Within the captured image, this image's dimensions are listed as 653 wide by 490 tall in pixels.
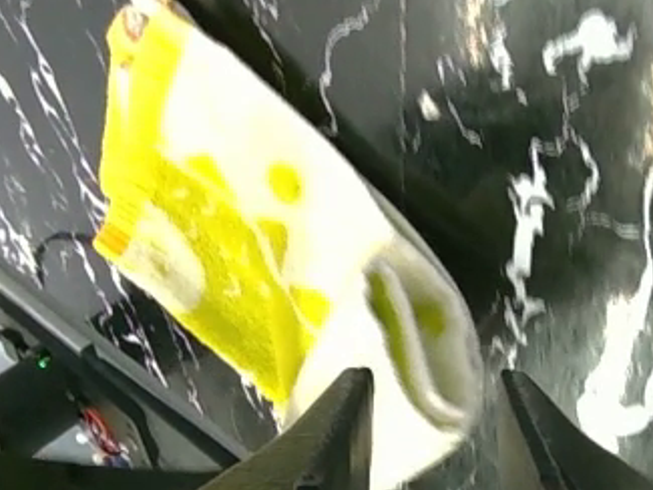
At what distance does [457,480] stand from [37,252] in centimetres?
34.2

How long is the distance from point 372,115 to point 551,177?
60 millimetres

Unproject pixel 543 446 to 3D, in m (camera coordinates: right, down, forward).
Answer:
(0.028, 0.026, 0.097)

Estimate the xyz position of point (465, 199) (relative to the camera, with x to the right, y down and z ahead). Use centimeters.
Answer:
(3.8, -1.2, 21.6)

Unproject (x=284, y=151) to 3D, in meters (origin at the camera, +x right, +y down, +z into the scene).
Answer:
(-0.012, -0.028, 0.246)

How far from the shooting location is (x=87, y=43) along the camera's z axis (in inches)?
13.05

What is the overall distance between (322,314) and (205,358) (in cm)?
17.5

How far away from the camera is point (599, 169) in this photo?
0.579ft

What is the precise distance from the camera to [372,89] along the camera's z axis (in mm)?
221

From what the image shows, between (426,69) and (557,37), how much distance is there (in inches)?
1.64

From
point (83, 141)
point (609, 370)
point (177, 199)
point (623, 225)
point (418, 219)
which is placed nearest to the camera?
point (623, 225)

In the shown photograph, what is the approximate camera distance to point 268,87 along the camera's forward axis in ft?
0.782

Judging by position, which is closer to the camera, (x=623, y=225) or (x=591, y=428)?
(x=623, y=225)

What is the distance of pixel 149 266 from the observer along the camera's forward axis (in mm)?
338

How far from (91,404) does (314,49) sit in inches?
16.86

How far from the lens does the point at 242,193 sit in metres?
0.277

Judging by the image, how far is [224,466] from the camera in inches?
18.96

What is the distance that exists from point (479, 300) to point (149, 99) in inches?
5.34

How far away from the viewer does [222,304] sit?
32.4 cm

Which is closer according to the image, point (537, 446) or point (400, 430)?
point (537, 446)

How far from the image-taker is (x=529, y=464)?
93mm

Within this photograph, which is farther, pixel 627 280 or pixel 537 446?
pixel 627 280

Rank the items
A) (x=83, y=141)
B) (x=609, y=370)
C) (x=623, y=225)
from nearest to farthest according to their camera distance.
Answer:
(x=623, y=225) < (x=609, y=370) < (x=83, y=141)
